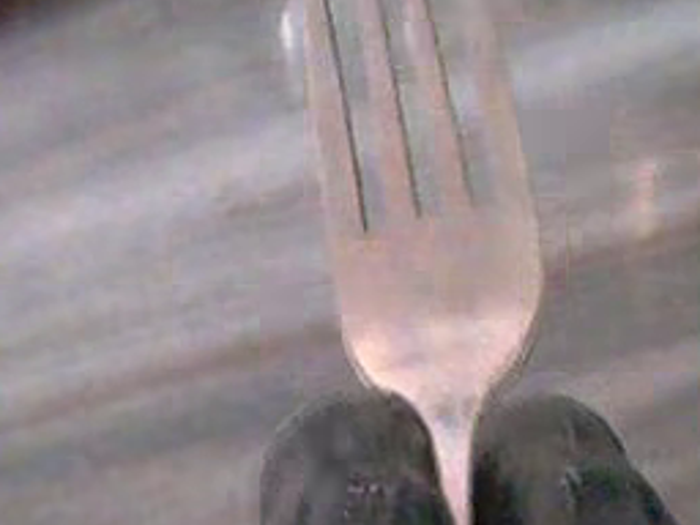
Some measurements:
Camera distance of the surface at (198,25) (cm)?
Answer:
47.2 centimeters
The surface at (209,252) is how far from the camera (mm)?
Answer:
291 millimeters
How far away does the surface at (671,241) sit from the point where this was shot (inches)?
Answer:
9.1 inches
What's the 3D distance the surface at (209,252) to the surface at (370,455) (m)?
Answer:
0.213 meters
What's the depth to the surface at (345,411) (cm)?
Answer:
9.1 centimeters
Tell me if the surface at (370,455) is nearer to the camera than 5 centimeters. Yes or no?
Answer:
No
